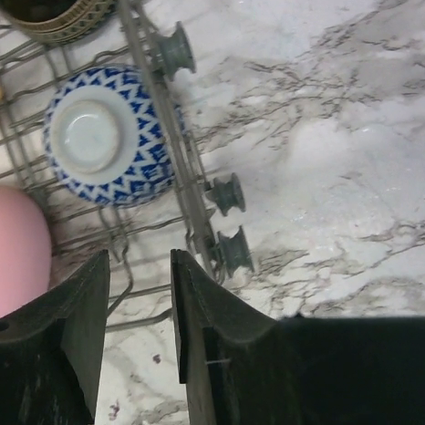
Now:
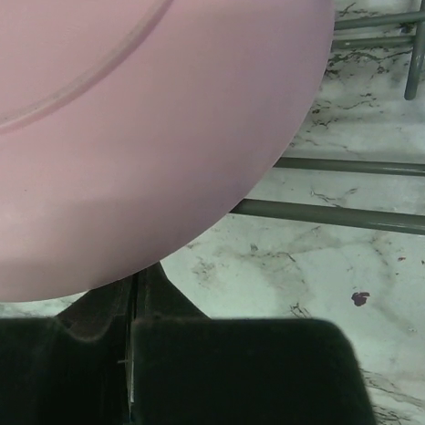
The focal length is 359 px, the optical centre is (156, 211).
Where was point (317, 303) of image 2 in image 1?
[140, 369]
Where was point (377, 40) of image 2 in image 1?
[102, 238]
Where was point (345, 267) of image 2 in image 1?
[142, 344]
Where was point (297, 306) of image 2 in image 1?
[132, 375]
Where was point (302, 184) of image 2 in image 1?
hidden
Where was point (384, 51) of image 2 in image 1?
[107, 242]
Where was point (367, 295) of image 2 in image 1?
[158, 356]
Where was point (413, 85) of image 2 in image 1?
[122, 254]
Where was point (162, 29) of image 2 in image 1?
out of view
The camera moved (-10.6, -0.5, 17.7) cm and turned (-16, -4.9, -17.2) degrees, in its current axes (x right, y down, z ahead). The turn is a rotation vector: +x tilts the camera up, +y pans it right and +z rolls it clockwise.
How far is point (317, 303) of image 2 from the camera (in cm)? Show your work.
In image 1: (140, 369)
Lens distortion: small
Corrected for the turn = (140, 369) rotated by (16, 4.9, 17.2) degrees = (142, 255)
Shift in x = 142 − 317 = -175 px
Pixels from centre = 142 − 156 = -14 px
Depth = (focal length × move right − pixels from centre × move ahead) ÷ shift = (359 × (-10.6) − (-14) × 17.7) ÷ (-175) = (-3805.4 − (-247.8)) ÷ (-175) = -3557.6 ÷ (-175) = 20.3 cm
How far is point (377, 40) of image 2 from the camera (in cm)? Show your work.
In image 1: (102, 238)
Lens distortion: small
Corrected for the turn = (102, 238) rotated by (16, 4.9, 17.2) degrees = (141, 125)
Shift in x = 141 − 377 = -236 px
Pixels from centre = 141 − 156 = -15 px
Depth = (focal length × move right − pixels from centre × move ahead) ÷ shift = (359 × (-10.6) − (-15) × 17.7) ÷ (-236) = (-3805.4 − (-265.5)) ÷ (-236) = -3539.9 ÷ (-236) = 15.0 cm
